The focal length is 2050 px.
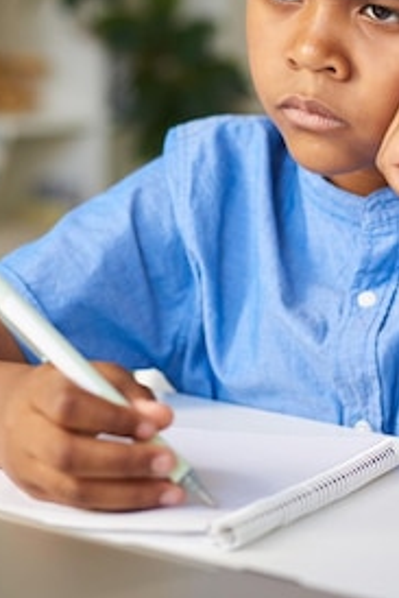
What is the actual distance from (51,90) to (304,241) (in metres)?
3.32

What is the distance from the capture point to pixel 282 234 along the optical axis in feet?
5.22

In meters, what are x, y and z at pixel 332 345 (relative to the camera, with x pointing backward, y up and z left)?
(-1.52, -0.03, -0.10)

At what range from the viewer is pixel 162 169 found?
1.62 m

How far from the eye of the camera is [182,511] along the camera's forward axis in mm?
1077

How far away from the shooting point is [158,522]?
105cm

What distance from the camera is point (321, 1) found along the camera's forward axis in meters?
1.42

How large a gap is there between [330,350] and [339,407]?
4cm

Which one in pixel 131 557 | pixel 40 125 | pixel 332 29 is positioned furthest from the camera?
pixel 40 125

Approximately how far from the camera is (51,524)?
105 cm

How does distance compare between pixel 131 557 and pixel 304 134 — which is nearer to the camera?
pixel 131 557

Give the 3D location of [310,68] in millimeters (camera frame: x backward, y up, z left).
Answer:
(-1421, 159, -77)

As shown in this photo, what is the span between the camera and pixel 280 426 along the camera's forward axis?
52.7 inches

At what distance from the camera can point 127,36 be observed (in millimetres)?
4670

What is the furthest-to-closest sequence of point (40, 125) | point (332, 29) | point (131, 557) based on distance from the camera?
point (40, 125)
point (332, 29)
point (131, 557)

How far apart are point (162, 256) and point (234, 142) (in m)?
0.11

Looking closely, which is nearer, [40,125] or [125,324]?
[125,324]

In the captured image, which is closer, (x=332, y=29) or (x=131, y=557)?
(x=131, y=557)

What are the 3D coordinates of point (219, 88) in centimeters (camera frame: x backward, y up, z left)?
(-472, 48, -5)

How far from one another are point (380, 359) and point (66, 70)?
3.42 metres

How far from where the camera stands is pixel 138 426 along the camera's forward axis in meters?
1.09

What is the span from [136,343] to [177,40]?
3.18 metres

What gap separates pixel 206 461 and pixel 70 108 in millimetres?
3667
